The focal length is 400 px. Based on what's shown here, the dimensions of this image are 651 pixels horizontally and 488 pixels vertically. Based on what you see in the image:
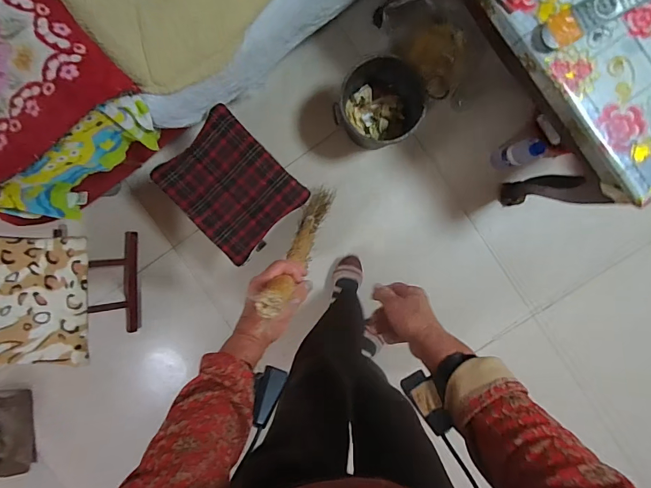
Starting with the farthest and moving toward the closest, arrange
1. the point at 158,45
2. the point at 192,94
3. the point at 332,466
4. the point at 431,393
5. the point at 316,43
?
1. the point at 316,43
2. the point at 192,94
3. the point at 158,45
4. the point at 332,466
5. the point at 431,393

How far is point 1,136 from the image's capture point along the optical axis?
2.326ft

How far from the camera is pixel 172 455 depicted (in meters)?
0.382

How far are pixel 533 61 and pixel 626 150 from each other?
0.216 meters

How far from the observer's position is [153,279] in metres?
1.308

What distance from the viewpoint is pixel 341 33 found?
115.7 centimetres

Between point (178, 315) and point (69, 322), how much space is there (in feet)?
1.274

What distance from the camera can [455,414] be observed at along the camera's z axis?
43.8 centimetres

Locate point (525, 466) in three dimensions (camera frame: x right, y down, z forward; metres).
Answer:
(0.175, 0.195, 0.357)

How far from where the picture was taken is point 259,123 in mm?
1215

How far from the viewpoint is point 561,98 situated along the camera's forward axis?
2.312ft

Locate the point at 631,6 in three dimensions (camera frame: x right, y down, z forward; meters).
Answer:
(0.496, -0.385, 0.667)

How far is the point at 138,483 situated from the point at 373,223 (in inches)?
36.05

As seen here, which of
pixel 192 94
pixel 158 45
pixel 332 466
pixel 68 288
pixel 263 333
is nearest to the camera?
pixel 263 333

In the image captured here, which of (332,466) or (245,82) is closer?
(332,466)

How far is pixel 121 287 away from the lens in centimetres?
129.3

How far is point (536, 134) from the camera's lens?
3.672 feet

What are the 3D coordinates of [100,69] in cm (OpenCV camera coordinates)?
(-42.5, -32.9, 74.1)

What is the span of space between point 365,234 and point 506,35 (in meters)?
0.608

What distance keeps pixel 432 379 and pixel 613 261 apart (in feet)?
3.485

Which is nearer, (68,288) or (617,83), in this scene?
(617,83)

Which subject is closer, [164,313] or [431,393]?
[431,393]

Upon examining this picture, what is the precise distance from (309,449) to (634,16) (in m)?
0.867
